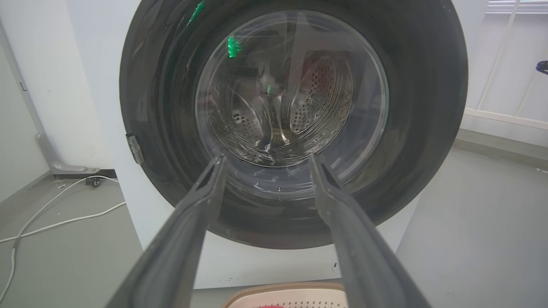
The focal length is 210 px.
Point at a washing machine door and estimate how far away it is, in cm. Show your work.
Position in the image: (162, 128)
Edges: (124, 124), (460, 124)
Apparent span = 460 - 124 = 336 px
Real span ~ 49.1 cm
Distance from the camera = focal length * real span / apparent span = 210 * 49.1 / 336 = 30.7 cm
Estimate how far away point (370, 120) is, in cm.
36.6
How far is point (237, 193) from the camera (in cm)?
38.7
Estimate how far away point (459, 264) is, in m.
0.644
